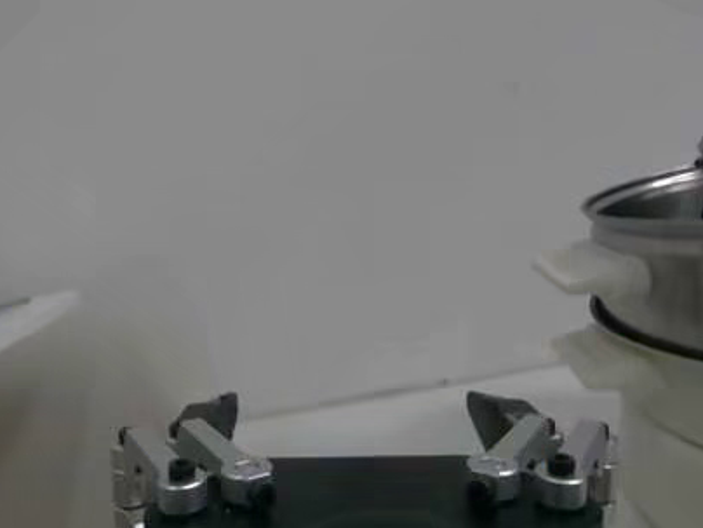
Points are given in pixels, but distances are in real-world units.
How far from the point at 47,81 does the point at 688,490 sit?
27.29 inches

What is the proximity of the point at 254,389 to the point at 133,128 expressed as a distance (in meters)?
0.33

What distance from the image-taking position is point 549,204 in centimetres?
64.6

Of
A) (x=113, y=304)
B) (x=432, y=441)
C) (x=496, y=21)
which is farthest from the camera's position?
(x=113, y=304)

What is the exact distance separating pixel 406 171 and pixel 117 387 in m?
0.43

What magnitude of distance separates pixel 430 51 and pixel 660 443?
440mm

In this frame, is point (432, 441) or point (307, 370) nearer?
point (432, 441)

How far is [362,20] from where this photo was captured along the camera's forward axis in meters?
0.61

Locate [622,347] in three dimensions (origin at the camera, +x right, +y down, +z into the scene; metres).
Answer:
(0.163, 0.051, 0.353)

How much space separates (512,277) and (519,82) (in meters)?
0.21

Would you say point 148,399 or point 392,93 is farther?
point 148,399

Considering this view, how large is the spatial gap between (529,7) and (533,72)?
0.07m

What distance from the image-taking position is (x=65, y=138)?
63.3cm

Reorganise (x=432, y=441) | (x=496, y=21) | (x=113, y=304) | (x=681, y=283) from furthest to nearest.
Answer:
1. (x=113, y=304)
2. (x=496, y=21)
3. (x=432, y=441)
4. (x=681, y=283)

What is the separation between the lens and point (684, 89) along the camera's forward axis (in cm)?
62.4

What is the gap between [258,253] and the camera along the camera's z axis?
2.152 ft

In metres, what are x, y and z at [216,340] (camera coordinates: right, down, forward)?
(-0.162, 0.091, 0.675)

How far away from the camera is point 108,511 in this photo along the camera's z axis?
0.72 metres

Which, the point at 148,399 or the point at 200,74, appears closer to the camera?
the point at 200,74

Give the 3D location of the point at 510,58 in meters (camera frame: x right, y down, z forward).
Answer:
(0.169, -0.219, 0.619)

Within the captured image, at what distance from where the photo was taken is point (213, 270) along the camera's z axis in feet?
2.17

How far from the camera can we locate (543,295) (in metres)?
0.66

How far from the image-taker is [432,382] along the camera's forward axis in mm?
682
